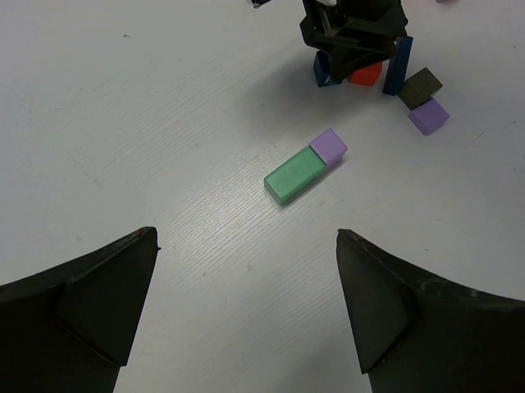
[request] To list the dark blue cube located at (321, 69) after the purple cube located at (429, 116) when naming things across the image from one edge to the other, which edge, right or left, do you begin at?
[reply] Right
[request] If a vertical line is drawn on the image halfway between the dark blue cube located at (321, 69) and the purple cube located at (429, 116), is the purple cube located at (429, 116) to its right or left?
[reply] Right
